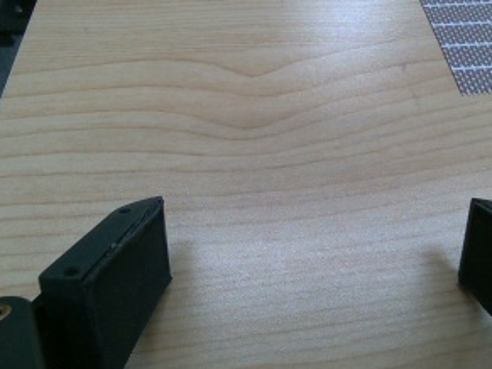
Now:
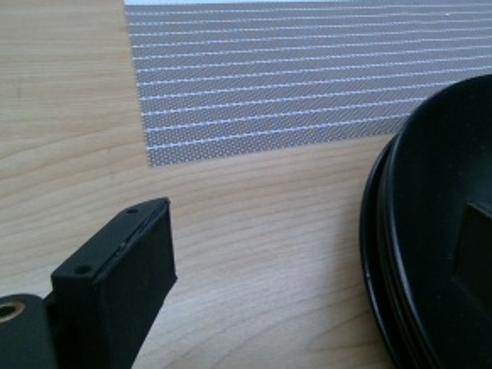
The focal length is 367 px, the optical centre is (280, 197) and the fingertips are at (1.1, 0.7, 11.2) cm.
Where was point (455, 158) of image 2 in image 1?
out of view
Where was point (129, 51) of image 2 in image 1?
out of view
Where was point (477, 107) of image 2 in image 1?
out of view
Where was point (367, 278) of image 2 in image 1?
out of view
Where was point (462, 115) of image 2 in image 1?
out of view
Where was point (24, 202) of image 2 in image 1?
[316, 123]
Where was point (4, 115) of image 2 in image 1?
[269, 18]
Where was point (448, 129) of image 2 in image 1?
out of view
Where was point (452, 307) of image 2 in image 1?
out of view
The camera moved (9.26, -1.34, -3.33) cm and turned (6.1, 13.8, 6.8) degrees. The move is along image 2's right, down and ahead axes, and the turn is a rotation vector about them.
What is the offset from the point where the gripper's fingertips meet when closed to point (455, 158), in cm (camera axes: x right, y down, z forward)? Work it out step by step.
Match in image 1: out of view, so can't triangulate
Estimated depth ~ 17.4 cm
Right of the camera = (x - centre x) * depth / focal length = (455 - 280) * 17.4 / 367 = 8.3 cm
Down from the camera = (y - centre y) * depth / focal length = (158 - 197) * 17.4 / 367 = -1.8 cm
Offset = (right, down, depth) - fingertips = (8.3, -1.8, 17.4) - (1.1, 0.7, 11.2) = (7.2, -2.5, 6.2) cm
Would the fingertips close on that exact spot? no
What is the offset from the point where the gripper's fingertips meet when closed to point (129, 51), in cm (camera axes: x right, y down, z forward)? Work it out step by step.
Match in image 1: out of view, so can't triangulate
Estimated depth ~ 22.9 cm
Right of the camera = (x - centre x) * depth / focal length = (129 - 280) * 22.9 / 367 = -9.4 cm
Down from the camera = (y - centre y) * depth / focal length = (51 - 197) * 22.9 / 367 = -9.1 cm
Offset = (right, down, depth) - fingertips = (-9.4, -9.1, 22.9) - (1.1, 0.7, 11.2) = (-10.5, -9.8, 11.7) cm
Would the fingertips close on that exact spot? no
